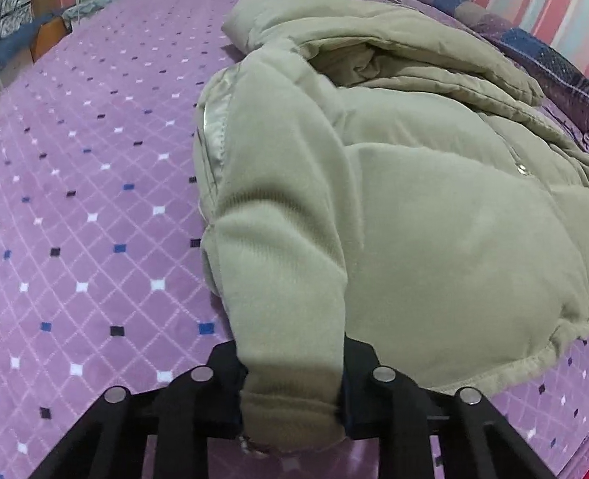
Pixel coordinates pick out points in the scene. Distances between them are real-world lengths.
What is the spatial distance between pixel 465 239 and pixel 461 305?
0.04 m

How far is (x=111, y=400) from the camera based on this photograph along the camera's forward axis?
0.06 m

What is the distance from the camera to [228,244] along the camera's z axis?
3.91 inches

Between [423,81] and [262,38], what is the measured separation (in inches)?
6.41

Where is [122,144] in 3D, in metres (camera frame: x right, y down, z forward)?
(-0.142, -0.081, 0.201)

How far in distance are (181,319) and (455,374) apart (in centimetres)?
14.1

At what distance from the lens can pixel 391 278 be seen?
0.13 m

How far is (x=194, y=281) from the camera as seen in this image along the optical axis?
0.484ft

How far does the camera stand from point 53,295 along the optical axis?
126 millimetres

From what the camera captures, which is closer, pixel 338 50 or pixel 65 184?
pixel 65 184

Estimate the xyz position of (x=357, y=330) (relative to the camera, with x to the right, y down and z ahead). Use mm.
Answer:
(27, 39, 119)

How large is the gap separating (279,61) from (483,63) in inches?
10.97

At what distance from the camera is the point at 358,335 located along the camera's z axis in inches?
4.67

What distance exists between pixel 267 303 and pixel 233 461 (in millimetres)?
83

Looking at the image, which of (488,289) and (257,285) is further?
(488,289)

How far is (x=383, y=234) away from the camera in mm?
132

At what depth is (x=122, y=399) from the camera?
0.06 m

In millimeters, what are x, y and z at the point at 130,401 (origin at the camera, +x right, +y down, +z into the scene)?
(-46, 45, 62)

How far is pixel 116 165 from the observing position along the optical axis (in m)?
0.19

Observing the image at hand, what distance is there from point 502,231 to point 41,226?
306 mm

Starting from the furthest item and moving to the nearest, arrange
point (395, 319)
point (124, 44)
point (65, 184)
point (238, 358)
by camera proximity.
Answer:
point (124, 44), point (65, 184), point (395, 319), point (238, 358)

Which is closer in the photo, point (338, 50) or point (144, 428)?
point (144, 428)

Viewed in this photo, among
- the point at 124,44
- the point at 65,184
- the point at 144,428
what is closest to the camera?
the point at 144,428
